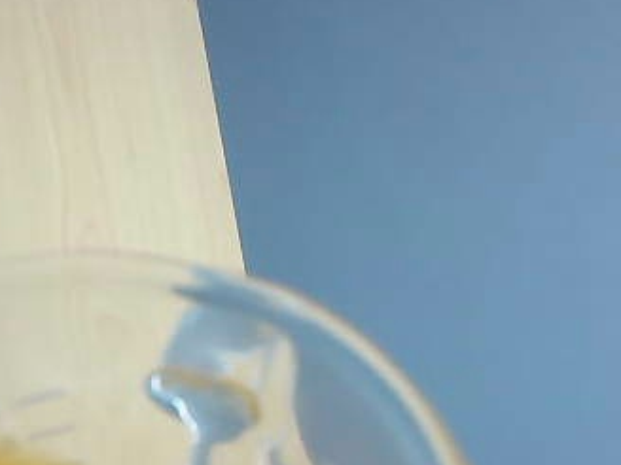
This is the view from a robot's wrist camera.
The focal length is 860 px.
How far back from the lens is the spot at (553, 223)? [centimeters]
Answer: 58.6 centimeters from the camera.
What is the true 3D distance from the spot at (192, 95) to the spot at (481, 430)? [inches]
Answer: 12.9 inches
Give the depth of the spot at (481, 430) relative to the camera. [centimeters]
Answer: Close to 58.7 centimeters.
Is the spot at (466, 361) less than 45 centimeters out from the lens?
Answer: No.
